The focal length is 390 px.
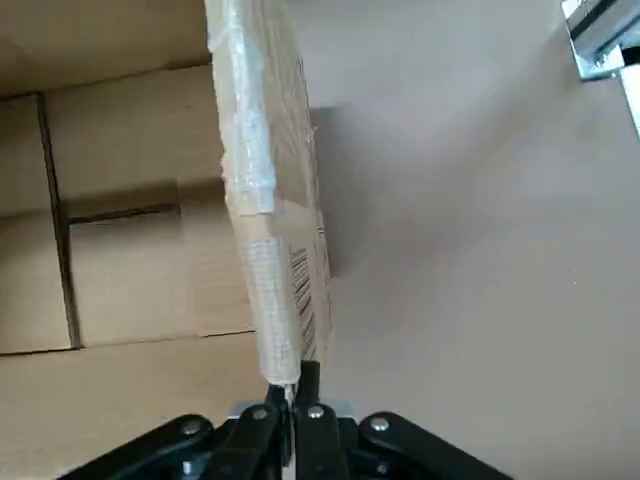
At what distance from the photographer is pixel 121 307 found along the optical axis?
1.165ft

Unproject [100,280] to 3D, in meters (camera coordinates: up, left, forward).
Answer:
(-0.036, 0.204, 0.356)

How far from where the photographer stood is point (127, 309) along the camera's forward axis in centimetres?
35.5

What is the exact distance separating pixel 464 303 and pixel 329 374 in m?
0.143

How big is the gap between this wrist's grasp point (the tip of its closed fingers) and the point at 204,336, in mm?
211

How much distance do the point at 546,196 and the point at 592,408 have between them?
0.653ft

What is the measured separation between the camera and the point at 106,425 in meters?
0.241

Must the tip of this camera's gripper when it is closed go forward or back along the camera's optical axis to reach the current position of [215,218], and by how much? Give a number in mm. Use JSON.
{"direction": "forward", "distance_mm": 177}

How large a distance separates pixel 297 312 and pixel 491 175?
0.986 feet

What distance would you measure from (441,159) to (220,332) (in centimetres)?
25.9

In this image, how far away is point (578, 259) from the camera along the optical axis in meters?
0.360

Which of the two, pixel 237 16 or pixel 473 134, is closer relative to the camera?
pixel 237 16

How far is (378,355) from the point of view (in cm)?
36.3

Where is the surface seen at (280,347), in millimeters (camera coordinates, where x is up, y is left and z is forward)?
(-33, 13, 121)

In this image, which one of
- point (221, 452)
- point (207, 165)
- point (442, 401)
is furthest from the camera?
point (442, 401)

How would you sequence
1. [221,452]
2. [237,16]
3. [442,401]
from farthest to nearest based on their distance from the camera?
[442,401] > [237,16] > [221,452]

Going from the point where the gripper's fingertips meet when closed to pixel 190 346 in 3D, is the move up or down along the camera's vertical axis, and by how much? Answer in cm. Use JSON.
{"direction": "down", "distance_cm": 3.6}

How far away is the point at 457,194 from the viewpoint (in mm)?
368

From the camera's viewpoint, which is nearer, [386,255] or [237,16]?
[237,16]

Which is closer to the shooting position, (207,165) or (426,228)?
(207,165)

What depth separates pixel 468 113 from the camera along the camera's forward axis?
37.2cm

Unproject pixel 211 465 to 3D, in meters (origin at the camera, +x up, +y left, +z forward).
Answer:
(-0.047, 0.023, 0.080)

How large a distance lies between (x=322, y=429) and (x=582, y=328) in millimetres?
353

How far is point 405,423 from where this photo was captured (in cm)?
10.3

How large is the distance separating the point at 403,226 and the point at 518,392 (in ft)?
0.611

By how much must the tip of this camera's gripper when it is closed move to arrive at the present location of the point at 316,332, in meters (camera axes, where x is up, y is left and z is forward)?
(0.012, -0.006, 0.027)

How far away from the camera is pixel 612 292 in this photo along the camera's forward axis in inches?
14.04
